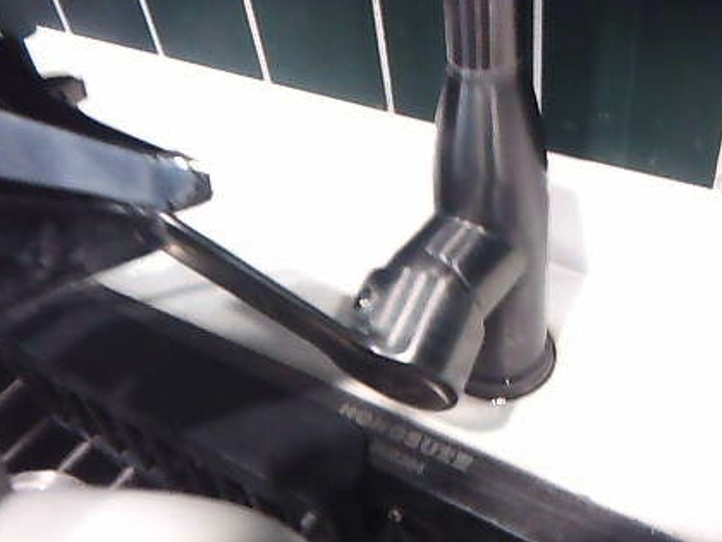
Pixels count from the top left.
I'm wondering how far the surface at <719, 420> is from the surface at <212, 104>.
30.5 centimeters

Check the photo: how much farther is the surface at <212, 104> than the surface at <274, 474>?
14.2 centimeters

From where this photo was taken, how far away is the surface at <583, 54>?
29.9 centimeters

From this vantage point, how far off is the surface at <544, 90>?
32.1 centimeters

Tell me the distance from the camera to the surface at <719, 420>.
29.5 centimeters

